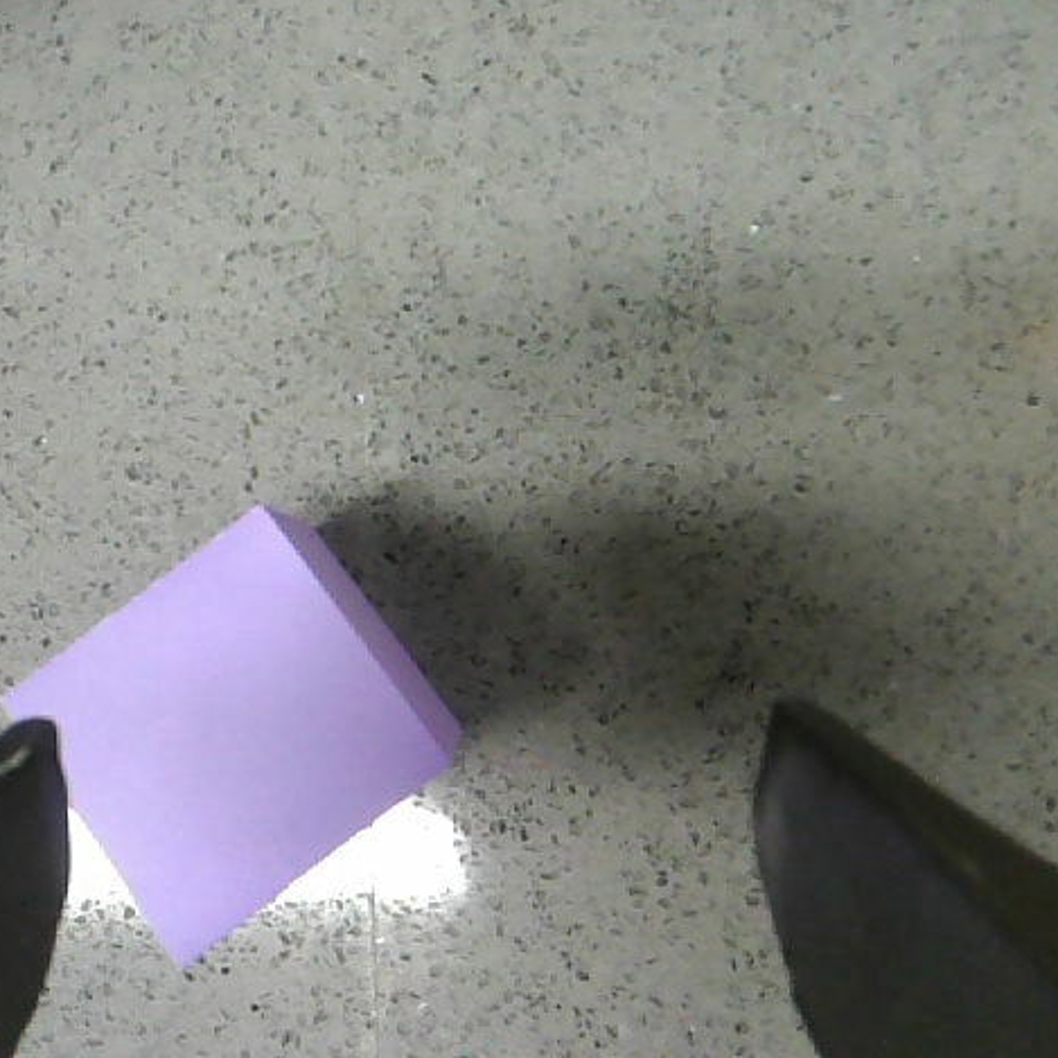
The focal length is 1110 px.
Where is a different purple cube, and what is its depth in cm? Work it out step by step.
Position in the image: (231, 725)
Opposite edges: (134, 598), (329, 856)
Size in pixels = √((329 − 134)² + (856 − 598)²) = 323 px
Physical size ≈ 5.8 cm
Depth = focal length × physical size / size in pixels = 1110 × 5.8 / 323 = 19.9 cm
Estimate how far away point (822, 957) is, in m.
0.10
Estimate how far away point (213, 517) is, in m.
0.27
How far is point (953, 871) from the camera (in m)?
0.08
